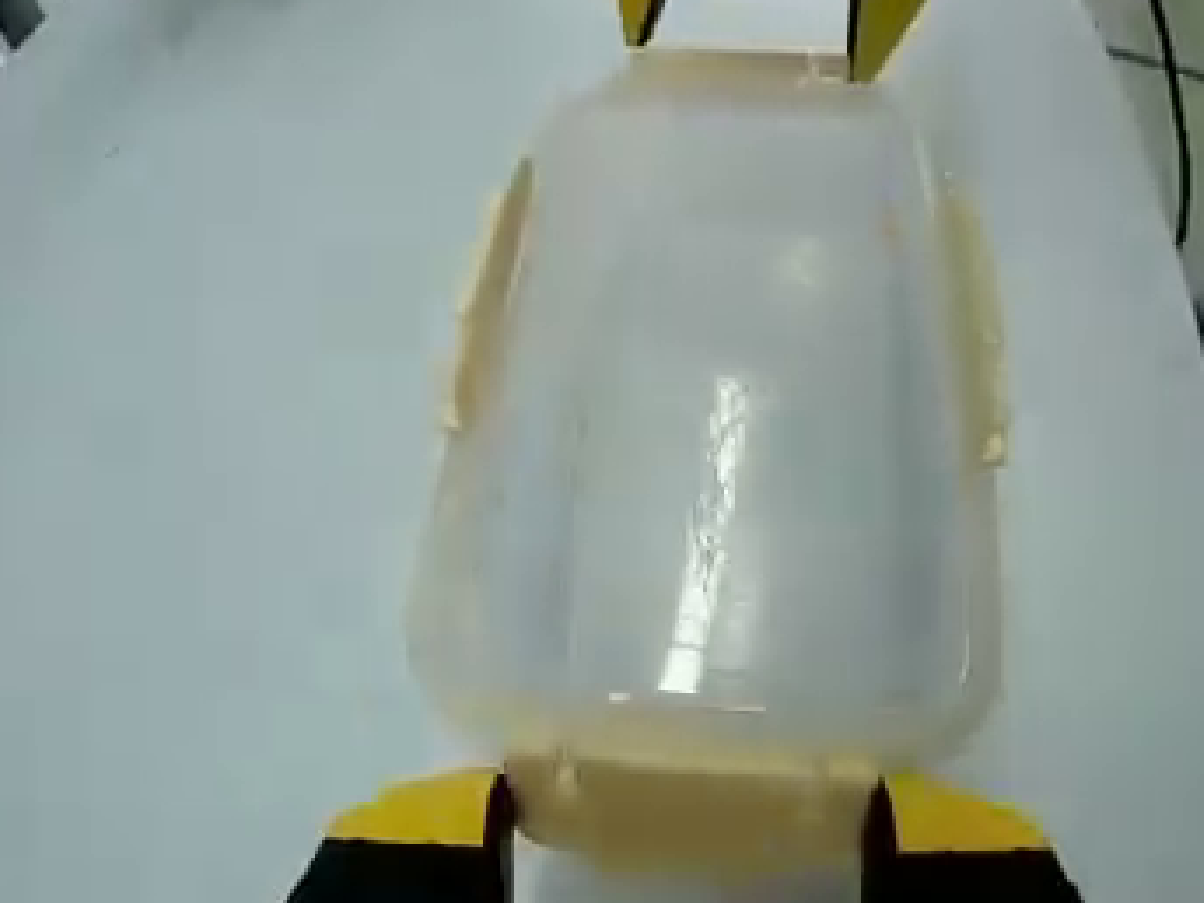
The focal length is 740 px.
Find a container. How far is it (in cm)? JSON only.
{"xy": [712, 603], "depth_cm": 18.5}
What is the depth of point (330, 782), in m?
0.187
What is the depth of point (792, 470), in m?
0.202
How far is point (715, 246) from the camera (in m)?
0.241
